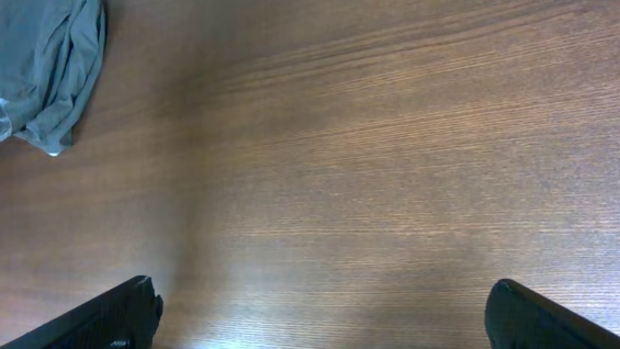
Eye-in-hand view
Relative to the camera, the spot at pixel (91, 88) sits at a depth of fifty-seven centimetres.
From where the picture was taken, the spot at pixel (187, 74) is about forty-eight centimetres away.
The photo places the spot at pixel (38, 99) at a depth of fifty-eight centimetres.
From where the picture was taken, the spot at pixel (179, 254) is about forty-six centimetres away.
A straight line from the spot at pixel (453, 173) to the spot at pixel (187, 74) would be thirty-seven centimetres long.
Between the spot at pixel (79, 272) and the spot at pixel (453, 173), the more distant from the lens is the spot at pixel (79, 272).
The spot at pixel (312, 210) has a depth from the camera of thirty-eight centimetres.
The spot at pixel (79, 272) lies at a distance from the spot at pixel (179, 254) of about twenty centimetres.
